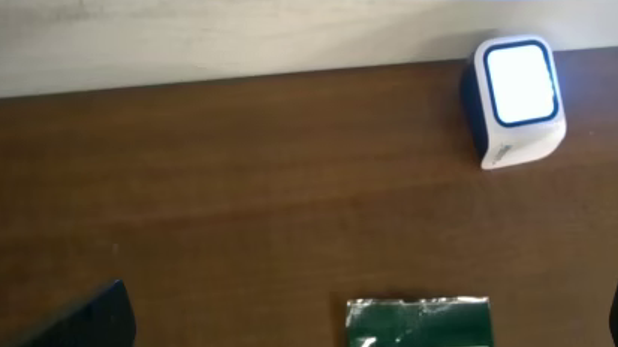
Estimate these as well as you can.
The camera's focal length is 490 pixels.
[request] Work out how far left or right the green packet near <419, 341> is from the claw. Measure in metres. Return JSON. Count left as positive.
[reply] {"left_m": -0.040}
[request] In the tool frame, what's the up-or-down component of the offset to the green packet near <419, 341> from the tool axis? Measure in metres. Return JSON. Use signs: + is down.
[reply] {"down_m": 0.304}
[request] Tell me the along-axis distance from the gripper's tips to the green packet near <419, 341>. Measure in metres. Return JSON.
[reply] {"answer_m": 0.251}
